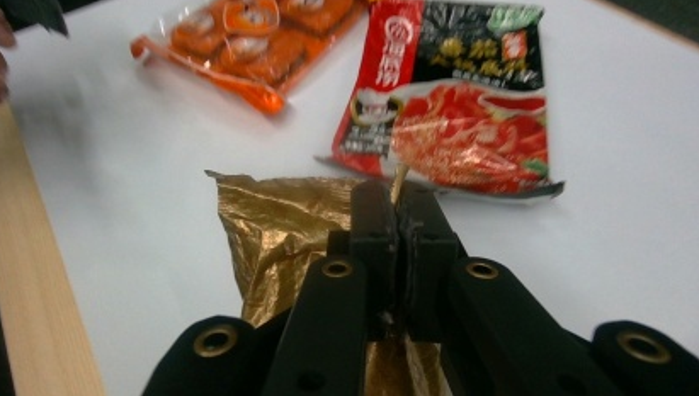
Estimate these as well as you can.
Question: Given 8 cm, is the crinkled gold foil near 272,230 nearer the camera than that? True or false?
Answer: False.

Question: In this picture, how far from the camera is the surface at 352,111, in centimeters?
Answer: Somewhere near 25.9 cm.

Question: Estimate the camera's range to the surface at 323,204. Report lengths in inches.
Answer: 5.0 in.

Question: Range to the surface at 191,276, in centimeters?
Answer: It's about 23.8 cm away.

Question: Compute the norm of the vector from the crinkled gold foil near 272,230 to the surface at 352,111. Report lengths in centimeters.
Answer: About 16.1 cm apart.

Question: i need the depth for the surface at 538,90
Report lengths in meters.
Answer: Roughly 0.267 m.

